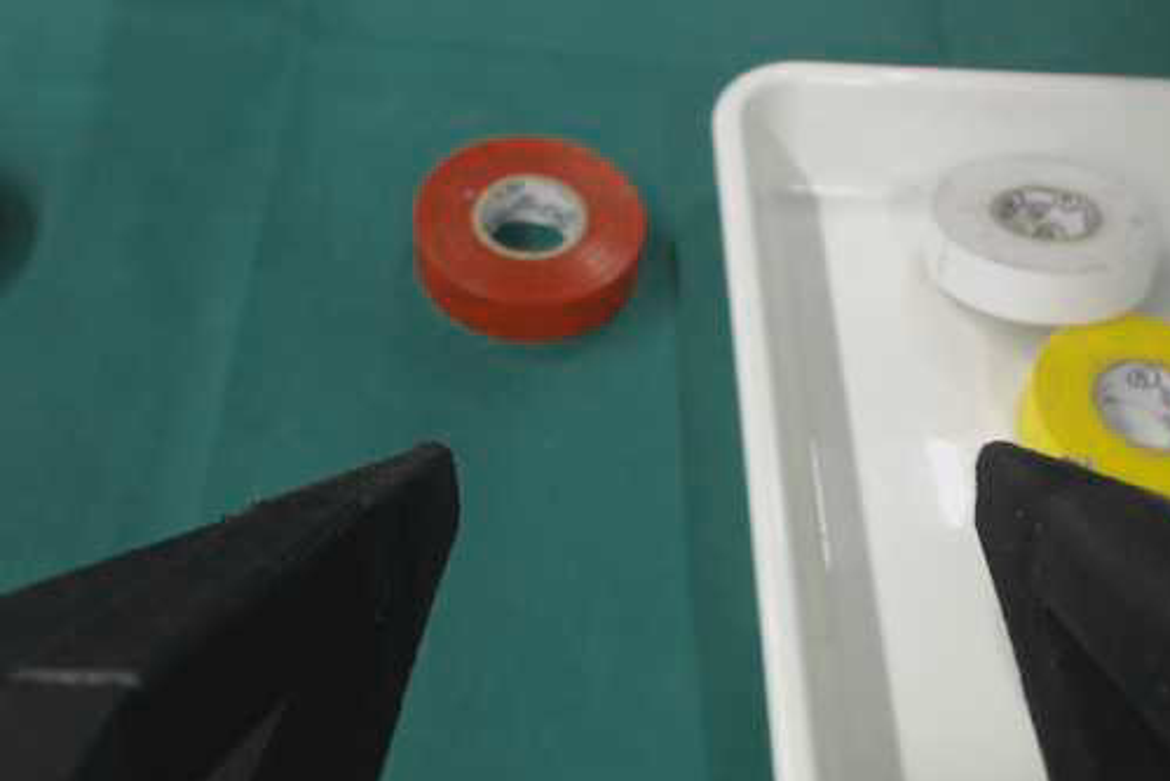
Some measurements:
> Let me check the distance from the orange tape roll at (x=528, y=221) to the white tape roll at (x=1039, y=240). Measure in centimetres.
16.6cm
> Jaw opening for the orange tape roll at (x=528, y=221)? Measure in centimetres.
7.0cm
